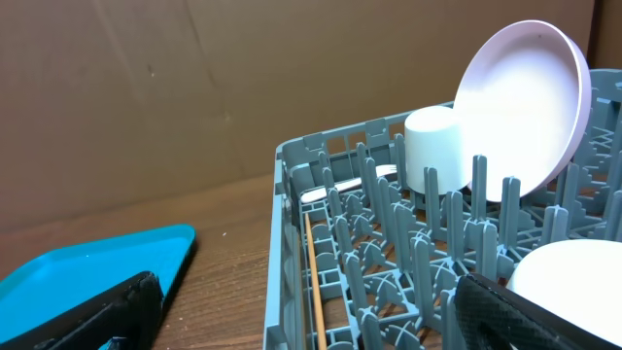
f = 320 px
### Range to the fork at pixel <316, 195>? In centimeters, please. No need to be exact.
47 cm.

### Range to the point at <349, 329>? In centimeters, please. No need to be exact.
27 cm.

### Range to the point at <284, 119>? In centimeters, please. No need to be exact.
60 cm.

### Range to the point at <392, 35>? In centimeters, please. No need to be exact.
54 cm.

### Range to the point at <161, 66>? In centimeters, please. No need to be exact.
55 cm.

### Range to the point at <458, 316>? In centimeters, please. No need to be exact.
9 cm.

